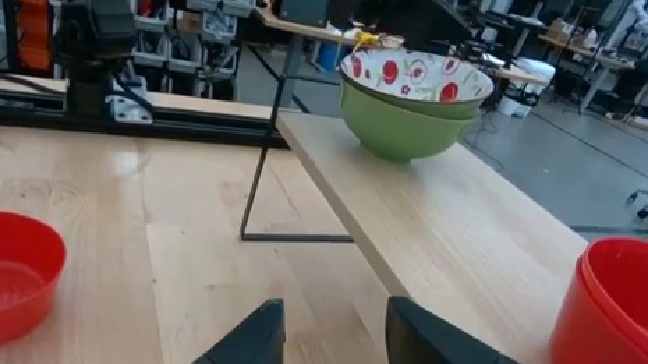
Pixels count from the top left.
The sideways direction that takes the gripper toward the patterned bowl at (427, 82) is right.
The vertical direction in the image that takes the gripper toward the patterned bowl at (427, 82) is up.
